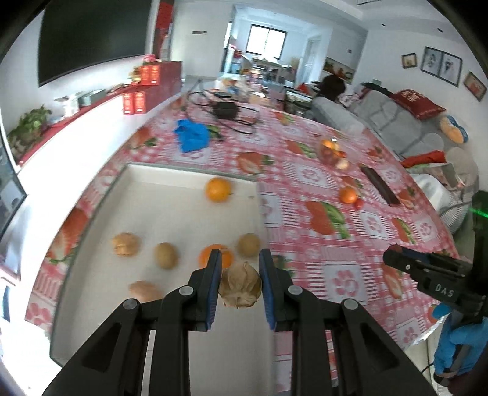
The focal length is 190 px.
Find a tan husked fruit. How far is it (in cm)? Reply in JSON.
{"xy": [248, 244], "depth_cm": 20.9}
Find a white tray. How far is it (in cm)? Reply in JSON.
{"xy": [161, 204], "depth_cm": 24.8}
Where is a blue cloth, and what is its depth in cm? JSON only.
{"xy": [194, 136], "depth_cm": 38.1}
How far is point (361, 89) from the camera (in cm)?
196.0
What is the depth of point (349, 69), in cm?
314.2
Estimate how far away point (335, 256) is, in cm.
24.4
